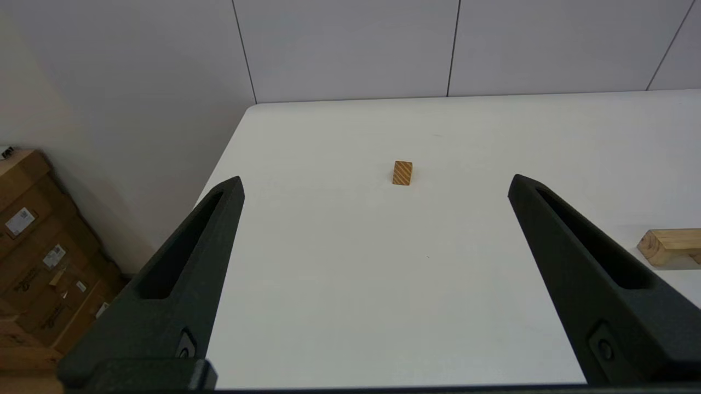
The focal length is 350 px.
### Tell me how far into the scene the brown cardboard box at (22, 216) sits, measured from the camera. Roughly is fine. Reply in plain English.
I'd say 85 centimeters.

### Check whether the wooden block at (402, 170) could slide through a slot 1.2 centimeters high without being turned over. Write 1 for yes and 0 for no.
0

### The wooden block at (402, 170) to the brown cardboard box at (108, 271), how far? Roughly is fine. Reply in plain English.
About 114 centimeters.

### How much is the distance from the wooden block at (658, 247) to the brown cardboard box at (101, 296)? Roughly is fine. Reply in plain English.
Close to 141 centimeters.

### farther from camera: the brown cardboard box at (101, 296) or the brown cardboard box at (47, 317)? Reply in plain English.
The brown cardboard box at (101, 296), it's more distant.

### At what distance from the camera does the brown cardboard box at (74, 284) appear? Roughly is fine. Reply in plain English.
Maybe 103 centimeters.

